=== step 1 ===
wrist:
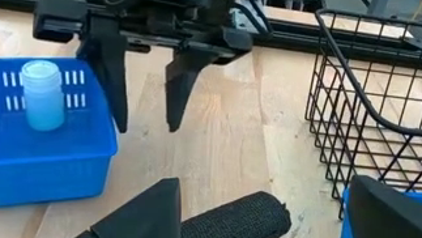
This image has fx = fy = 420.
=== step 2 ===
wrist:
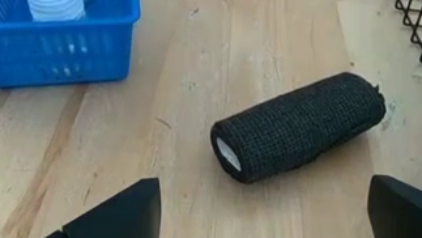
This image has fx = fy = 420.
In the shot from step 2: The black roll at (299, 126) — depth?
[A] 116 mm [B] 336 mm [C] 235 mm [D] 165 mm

C

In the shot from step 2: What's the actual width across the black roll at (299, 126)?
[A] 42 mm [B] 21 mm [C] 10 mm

A

